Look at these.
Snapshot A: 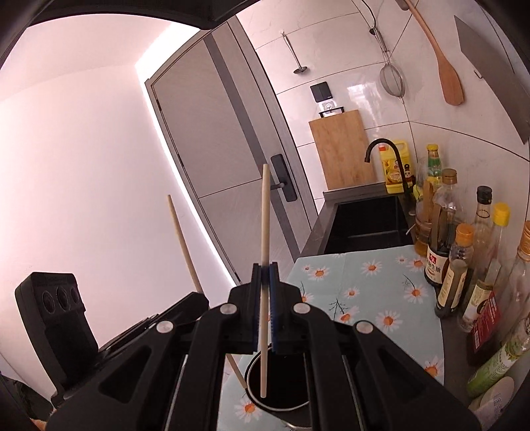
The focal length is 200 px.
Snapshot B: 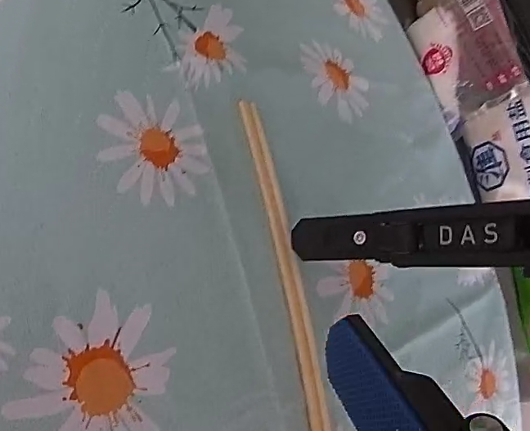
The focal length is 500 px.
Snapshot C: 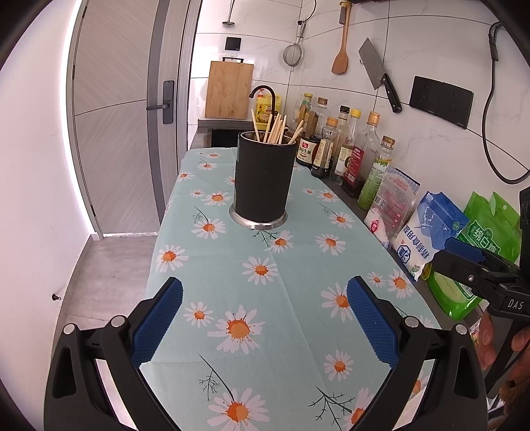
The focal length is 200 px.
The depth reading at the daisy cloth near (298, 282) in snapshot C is 29.7 centimeters.
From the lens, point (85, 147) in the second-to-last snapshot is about 19.8 centimeters away.
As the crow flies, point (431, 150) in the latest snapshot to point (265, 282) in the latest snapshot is 45.4 centimeters.
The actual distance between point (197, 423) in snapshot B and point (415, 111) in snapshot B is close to 28.4 centimeters.
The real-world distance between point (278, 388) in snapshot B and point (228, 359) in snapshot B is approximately 3.0 centimeters.
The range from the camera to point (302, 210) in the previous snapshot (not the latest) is 26.4 centimeters.
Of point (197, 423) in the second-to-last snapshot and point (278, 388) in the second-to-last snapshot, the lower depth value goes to point (197, 423) in the second-to-last snapshot.
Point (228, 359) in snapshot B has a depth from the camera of 21.0 centimeters.
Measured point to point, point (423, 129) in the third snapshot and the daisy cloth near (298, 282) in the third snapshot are 44.8 centimeters apart.
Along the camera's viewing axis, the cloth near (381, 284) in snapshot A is 42.3 centimeters out.
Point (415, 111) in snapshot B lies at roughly 37.7 centimeters from the camera.
